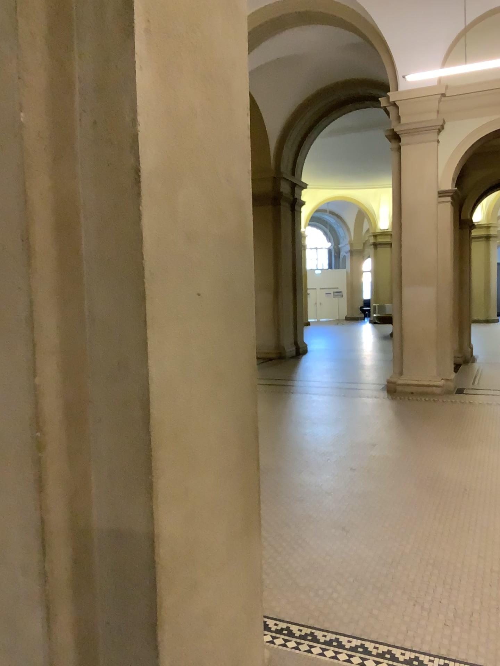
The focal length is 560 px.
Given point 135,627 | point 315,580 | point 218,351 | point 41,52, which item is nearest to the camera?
point 41,52

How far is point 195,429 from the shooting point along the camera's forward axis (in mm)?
1579

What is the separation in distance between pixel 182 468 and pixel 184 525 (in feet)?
0.52

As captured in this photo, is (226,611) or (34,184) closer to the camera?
(34,184)

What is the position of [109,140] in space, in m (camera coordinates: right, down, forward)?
(-0.34, -0.45, 1.37)

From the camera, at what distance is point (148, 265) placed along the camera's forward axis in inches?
53.5

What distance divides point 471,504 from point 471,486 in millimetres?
368

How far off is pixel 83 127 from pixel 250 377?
0.93 metres

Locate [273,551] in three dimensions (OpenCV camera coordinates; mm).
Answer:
(152, 1402, 3467)

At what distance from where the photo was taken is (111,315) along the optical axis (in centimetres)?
139

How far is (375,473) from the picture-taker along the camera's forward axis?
484cm

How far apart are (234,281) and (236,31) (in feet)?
2.56

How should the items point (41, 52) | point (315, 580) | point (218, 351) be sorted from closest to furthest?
point (41, 52) < point (218, 351) < point (315, 580)

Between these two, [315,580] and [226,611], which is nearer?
[226,611]

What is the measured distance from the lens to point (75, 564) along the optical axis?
139 centimetres

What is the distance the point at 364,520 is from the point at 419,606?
1070 millimetres

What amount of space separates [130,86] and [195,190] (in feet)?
1.11

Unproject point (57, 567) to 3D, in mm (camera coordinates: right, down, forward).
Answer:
(-447, 563, 1303)

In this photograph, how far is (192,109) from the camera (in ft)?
5.14

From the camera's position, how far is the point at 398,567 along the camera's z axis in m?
3.28

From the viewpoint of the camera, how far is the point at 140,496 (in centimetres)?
139

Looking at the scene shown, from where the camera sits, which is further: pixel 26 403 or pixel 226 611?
pixel 226 611

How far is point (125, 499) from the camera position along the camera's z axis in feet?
4.60
